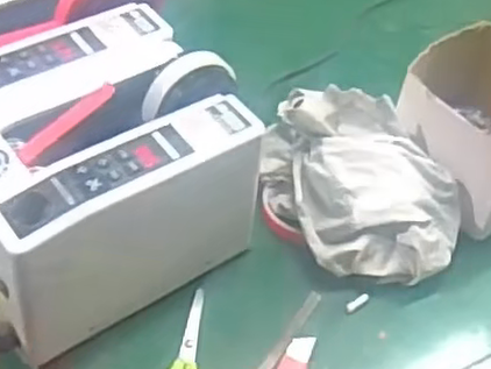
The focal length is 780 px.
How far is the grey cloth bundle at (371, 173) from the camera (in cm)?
68.7
